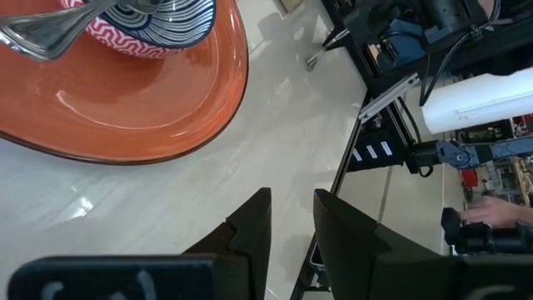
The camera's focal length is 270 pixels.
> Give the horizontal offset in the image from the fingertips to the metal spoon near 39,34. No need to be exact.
left by 11 centimeters
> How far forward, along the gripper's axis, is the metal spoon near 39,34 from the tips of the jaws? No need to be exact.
3 centimeters
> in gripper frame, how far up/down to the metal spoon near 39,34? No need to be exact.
up by 6 centimeters
